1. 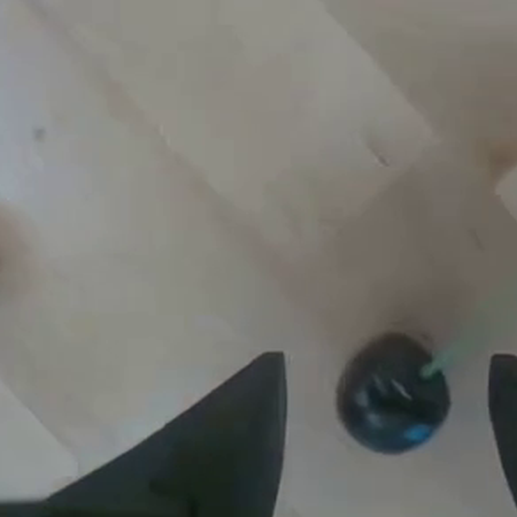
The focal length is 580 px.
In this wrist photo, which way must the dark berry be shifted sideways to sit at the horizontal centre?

Left

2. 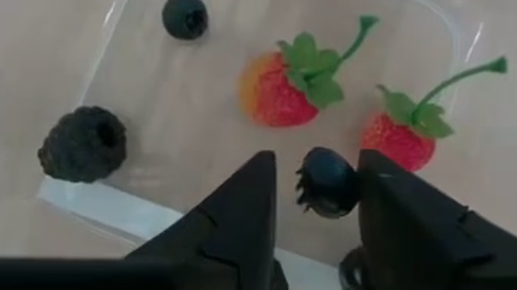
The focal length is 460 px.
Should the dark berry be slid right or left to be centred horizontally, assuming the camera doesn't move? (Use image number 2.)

Right

